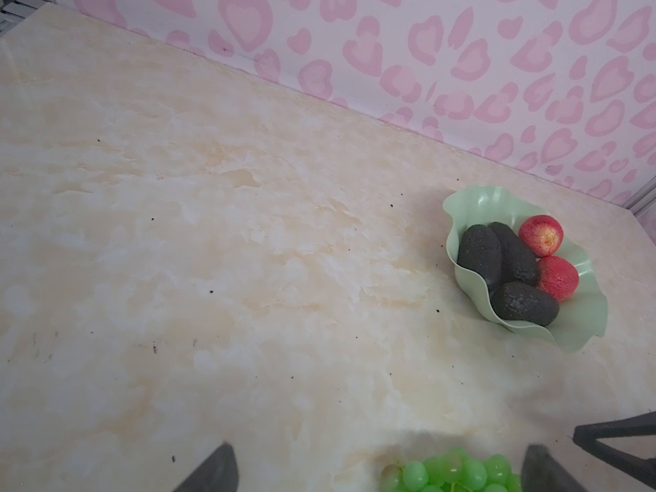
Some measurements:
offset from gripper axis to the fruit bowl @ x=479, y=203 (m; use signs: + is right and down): 0.143, 0.049
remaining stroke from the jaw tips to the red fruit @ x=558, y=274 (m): 0.310
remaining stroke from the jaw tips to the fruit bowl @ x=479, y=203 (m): 0.389
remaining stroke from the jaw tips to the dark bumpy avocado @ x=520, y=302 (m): 0.264
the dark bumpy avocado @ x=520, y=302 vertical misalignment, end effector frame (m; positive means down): 0.116
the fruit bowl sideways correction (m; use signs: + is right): 0.143
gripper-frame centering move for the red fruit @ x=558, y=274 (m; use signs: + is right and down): 0.226, 0.108
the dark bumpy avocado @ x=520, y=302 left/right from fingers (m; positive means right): 0.163
